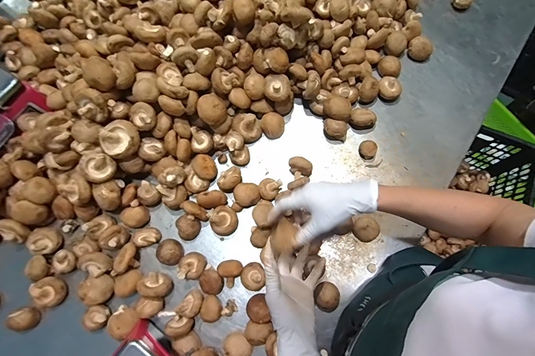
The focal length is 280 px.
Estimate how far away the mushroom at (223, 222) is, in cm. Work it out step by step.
Edges: (223, 205), (223, 236)
True size: about 5.9 cm
Size in pixels = 236 - 205 = 31 px
Distance = focal length * true size / size in pixels = 280 * 5.9 / 31 = 53.3 cm
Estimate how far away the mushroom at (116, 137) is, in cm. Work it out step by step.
Edges: (98, 139), (140, 139)
True size: about 7.4 cm
Size in pixels = 140 - 98 = 42 px
Distance = focal length * true size / size in pixels = 280 * 7.4 / 42 = 49.3 cm
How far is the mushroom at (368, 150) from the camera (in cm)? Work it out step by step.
Edges: (368, 139), (368, 160)
True size: about 4.2 cm
Size in pixels = 160 - 139 = 21 px
Distance = focal length * true size / size in pixels = 280 * 4.2 / 21 = 56.0 cm
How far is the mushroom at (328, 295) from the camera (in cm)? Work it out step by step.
Edges: (326, 281), (326, 312)
True size: about 5.7 cm
Size in pixels = 312 - 281 = 31 px
Distance = focal length * true size / size in pixels = 280 * 5.7 / 31 = 51.5 cm
